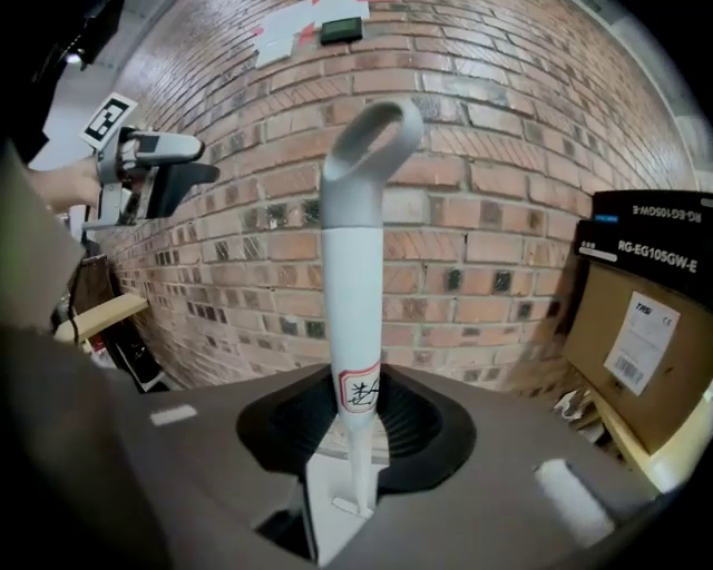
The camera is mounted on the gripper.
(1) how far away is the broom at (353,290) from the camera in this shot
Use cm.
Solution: 5.3 cm
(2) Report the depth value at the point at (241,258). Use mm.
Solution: 332 mm
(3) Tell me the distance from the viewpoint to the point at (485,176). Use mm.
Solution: 210 mm
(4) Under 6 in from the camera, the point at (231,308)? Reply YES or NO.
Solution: NO
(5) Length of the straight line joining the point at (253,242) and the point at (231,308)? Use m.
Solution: 0.208 m
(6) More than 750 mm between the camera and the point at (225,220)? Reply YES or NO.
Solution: NO
